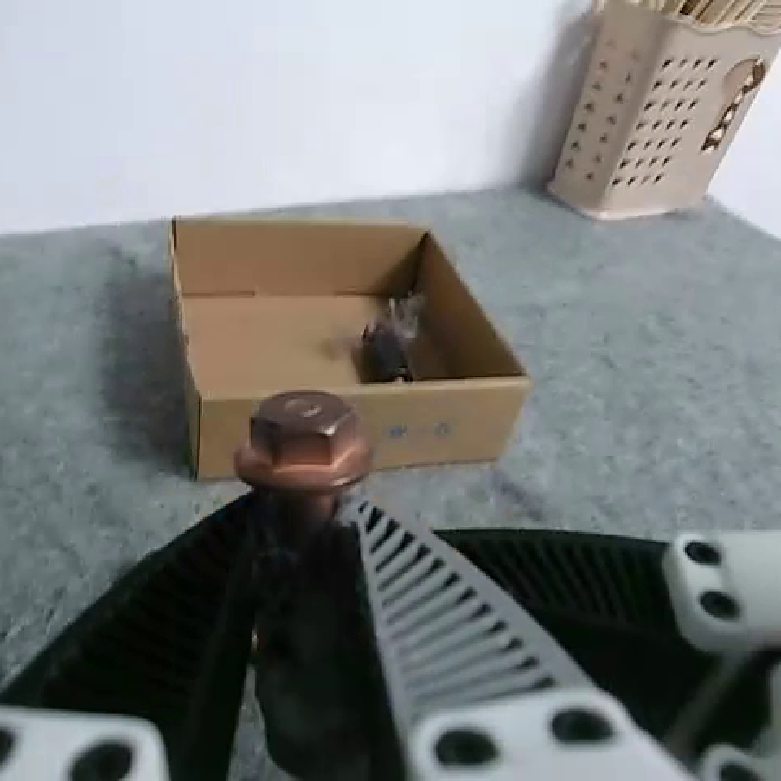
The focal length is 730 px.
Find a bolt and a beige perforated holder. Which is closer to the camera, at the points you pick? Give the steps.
Bolt: at (301, 445), depth ≈ 10.6 cm
Beige perforated holder: at (664, 106), depth ≈ 55.4 cm
Compare the depths: 10.6 < 55.4
Answer: bolt
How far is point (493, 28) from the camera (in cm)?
53.5
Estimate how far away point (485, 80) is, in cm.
56.0
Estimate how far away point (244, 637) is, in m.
0.103
